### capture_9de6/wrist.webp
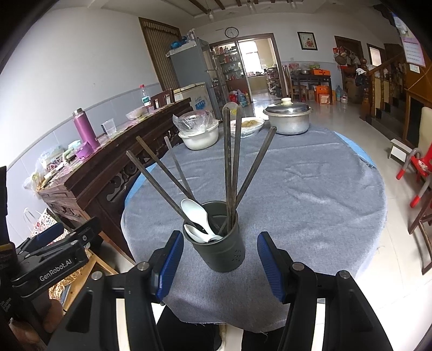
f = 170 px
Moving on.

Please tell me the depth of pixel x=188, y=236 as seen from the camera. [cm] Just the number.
21.2
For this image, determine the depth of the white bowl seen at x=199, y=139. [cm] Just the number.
64.9
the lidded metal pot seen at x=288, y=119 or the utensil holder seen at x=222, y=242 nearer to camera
utensil holder
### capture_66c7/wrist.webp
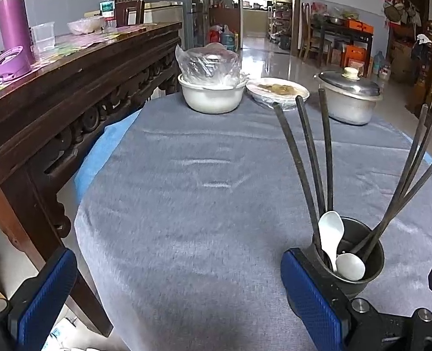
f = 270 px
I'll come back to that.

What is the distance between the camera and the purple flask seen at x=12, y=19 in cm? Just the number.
33.3
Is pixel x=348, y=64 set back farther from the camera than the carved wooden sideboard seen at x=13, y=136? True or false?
true
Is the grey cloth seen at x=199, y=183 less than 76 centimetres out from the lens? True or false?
true
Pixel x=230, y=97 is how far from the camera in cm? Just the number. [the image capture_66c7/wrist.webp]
63.7
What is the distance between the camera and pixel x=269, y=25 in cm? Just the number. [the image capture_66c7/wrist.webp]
449.0
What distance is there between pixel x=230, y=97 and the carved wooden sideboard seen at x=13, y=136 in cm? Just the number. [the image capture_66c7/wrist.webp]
49.1
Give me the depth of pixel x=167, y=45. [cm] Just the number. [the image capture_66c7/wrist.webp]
89.4
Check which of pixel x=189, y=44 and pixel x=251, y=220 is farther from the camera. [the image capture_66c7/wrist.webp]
pixel x=189, y=44
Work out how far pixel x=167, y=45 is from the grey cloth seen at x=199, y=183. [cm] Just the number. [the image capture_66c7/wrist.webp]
68.8
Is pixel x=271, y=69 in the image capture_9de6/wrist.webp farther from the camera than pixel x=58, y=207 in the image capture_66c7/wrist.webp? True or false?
true
